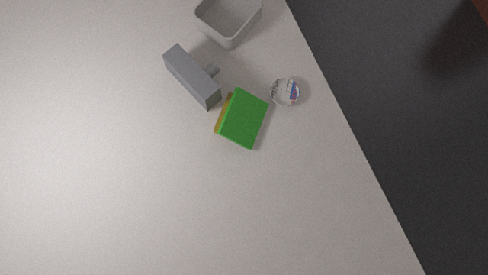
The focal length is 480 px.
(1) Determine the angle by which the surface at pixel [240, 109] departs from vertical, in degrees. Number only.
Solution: 61
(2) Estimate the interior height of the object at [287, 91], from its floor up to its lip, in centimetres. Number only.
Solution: 1.4
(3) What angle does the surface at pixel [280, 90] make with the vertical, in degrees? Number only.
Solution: 90
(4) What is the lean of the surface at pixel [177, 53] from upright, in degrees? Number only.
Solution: 90
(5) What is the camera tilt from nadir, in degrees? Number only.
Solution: 14
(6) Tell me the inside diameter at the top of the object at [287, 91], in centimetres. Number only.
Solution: 7.3
